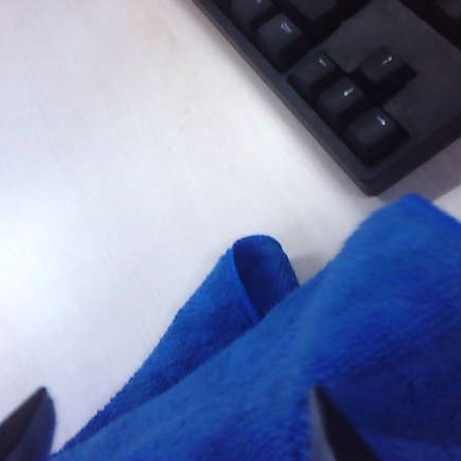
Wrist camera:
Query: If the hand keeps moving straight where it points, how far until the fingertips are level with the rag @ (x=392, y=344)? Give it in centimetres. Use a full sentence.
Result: The along-axis distance from the fingertips to the rag @ (x=392, y=344) works out to 2.5 cm.
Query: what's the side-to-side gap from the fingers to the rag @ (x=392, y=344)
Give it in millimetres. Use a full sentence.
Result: Laterally, the rag @ (x=392, y=344) lies away from the gripper tips by 50 mm to the right.
